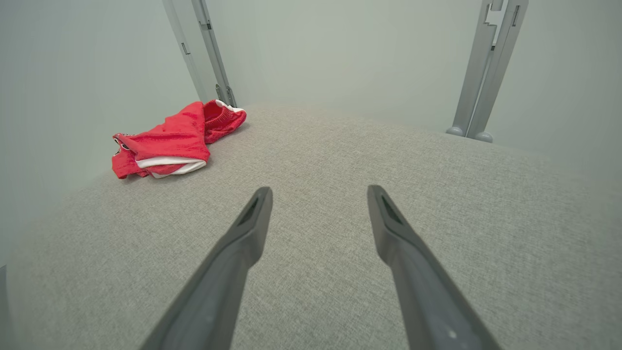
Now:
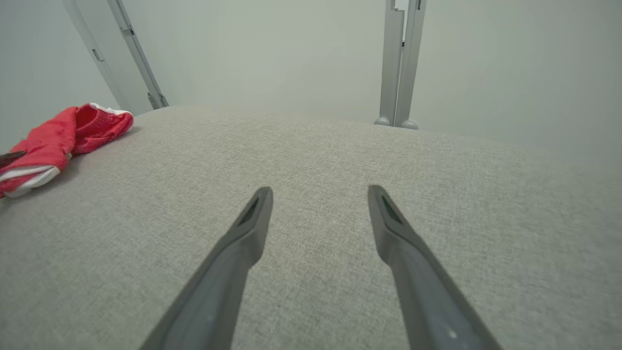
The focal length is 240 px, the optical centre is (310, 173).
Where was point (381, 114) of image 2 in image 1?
[454, 124]
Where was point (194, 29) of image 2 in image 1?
[272, 27]
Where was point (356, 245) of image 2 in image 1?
[505, 252]
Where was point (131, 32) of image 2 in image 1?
[208, 26]
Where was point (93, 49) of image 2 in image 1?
[182, 43]
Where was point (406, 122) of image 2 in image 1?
[481, 134]
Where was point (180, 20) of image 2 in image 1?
[259, 18]
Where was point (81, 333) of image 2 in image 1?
[288, 298]
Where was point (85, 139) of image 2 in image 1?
[209, 131]
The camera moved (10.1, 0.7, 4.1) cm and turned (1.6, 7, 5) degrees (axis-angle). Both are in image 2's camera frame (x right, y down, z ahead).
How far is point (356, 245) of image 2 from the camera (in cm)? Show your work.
Match in image 1: (505, 252)
Lens distortion: small
Corrected for the turn = (505, 252) rotated by (-1.6, -7, -5) degrees = (468, 238)
Shift in x = 468 - 356 = 112 px
Pixels from centre = 468 - 310 = 158 px
Depth = (focal length * move right - pixels from centre * move ahead) / shift = (240 * 10.1 - 158 * 4.1) / 112 = (2424 - 647.8) / 112 = 1776.2 / 112 = 15.9 cm
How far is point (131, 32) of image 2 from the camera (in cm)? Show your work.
Match in image 1: (208, 26)
Lens distortion: too large to triangulate
Estimated depth: about 91.0 cm
